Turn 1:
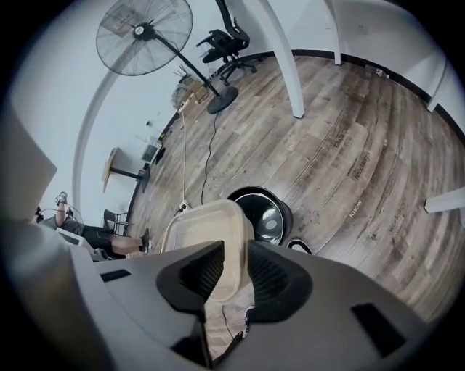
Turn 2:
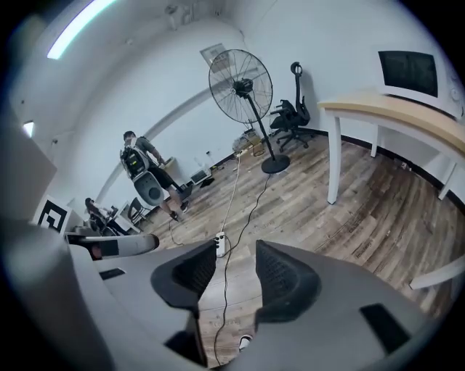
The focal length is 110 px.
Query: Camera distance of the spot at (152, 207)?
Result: 276.8 cm
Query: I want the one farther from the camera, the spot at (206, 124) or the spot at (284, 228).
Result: The spot at (206, 124)
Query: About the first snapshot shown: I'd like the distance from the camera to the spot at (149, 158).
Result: 177.5 cm
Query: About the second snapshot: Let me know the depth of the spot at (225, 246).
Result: 102.1 cm
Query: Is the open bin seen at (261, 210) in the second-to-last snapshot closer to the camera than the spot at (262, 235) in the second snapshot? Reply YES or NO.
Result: YES
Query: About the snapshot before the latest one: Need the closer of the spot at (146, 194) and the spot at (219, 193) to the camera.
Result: The spot at (219, 193)
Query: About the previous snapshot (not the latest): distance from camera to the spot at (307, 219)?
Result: 45.4 cm
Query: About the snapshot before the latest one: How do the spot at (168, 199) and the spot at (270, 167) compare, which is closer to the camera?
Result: The spot at (270, 167)
